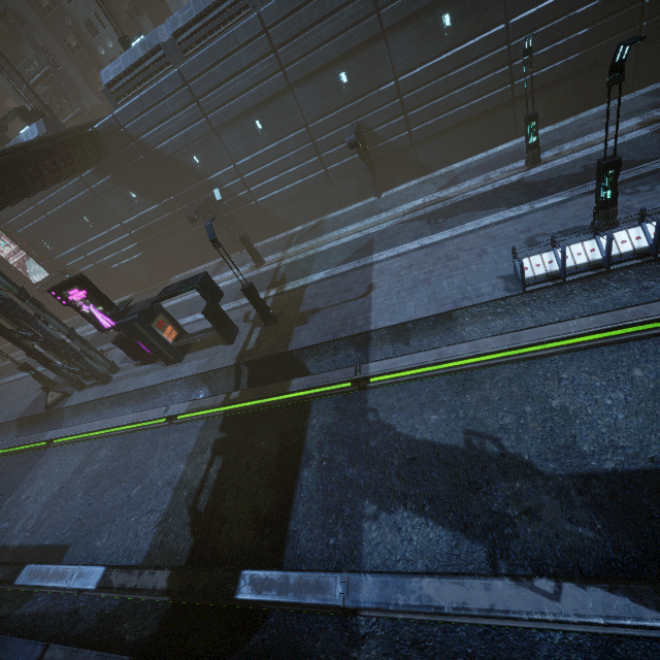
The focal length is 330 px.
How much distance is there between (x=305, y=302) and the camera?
17.2 meters

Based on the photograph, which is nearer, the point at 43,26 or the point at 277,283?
the point at 277,283

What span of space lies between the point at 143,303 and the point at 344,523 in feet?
47.0

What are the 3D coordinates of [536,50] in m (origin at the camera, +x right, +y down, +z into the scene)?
(11.33, -15.34, 18.08)

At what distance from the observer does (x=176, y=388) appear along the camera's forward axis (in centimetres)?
1738

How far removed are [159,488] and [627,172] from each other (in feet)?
76.6

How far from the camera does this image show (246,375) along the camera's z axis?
51.7 ft

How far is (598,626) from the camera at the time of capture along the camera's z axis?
6027 millimetres

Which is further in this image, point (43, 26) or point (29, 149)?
point (43, 26)

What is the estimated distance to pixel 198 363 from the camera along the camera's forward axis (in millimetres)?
17391

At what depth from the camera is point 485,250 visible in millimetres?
14016

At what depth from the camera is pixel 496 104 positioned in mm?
19703

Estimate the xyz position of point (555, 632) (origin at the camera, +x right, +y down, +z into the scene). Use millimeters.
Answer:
(4300, 5775, 6297)

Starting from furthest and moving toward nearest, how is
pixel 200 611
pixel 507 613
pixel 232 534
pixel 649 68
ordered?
pixel 649 68
pixel 232 534
pixel 200 611
pixel 507 613

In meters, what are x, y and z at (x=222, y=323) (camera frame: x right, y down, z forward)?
(-5.51, -0.34, 16.88)

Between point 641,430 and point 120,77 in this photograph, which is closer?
point 641,430

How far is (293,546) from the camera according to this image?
959cm

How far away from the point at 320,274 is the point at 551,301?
11.3m

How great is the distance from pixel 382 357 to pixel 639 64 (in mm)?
21991

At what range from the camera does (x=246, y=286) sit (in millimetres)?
15578

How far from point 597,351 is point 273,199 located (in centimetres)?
2224

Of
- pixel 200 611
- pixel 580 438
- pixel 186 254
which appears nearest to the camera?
pixel 580 438

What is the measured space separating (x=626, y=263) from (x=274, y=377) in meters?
13.5
